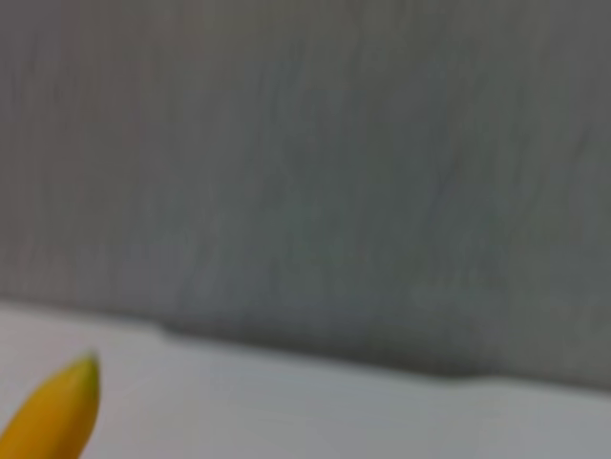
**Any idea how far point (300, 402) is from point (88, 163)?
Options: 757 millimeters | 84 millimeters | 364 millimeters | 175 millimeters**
364 millimeters

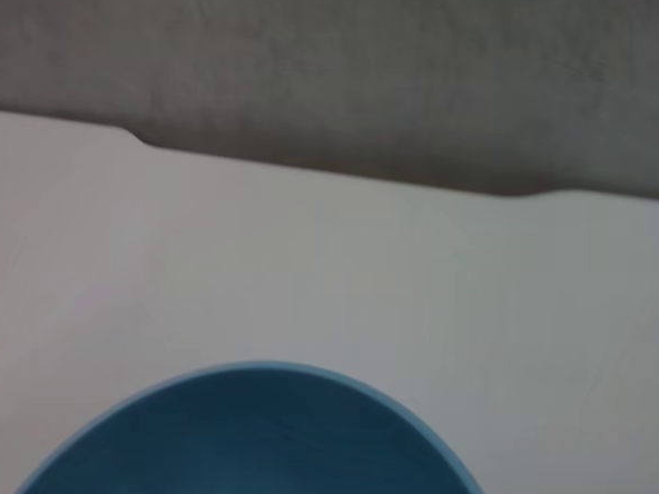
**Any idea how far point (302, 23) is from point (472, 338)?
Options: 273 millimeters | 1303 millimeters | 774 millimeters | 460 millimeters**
273 millimeters

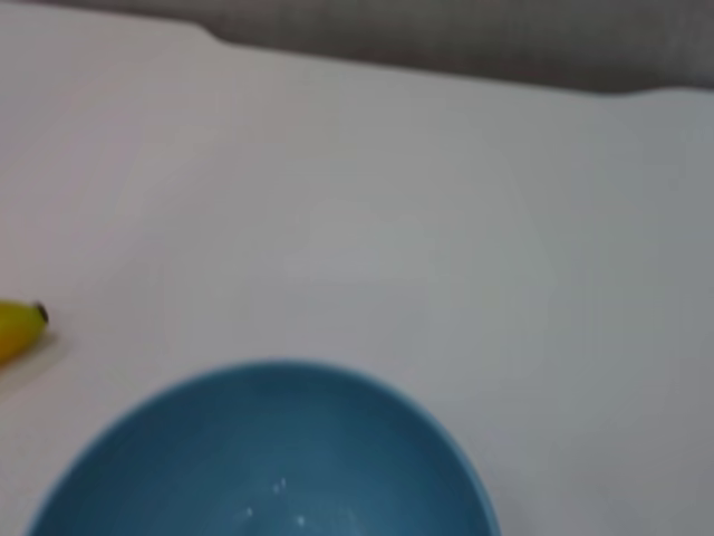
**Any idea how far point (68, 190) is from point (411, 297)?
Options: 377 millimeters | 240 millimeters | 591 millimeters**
240 millimeters

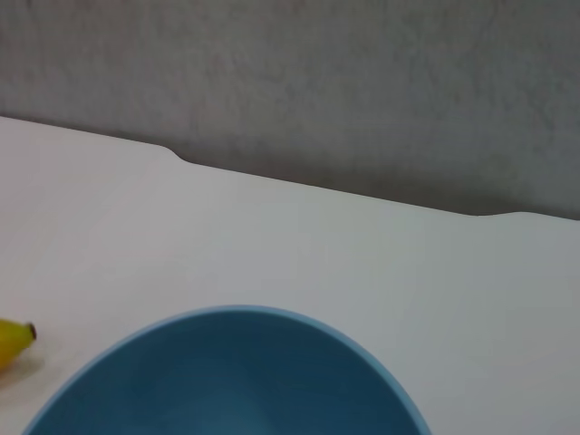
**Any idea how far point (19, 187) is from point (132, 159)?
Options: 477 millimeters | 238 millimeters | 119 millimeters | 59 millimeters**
119 millimeters

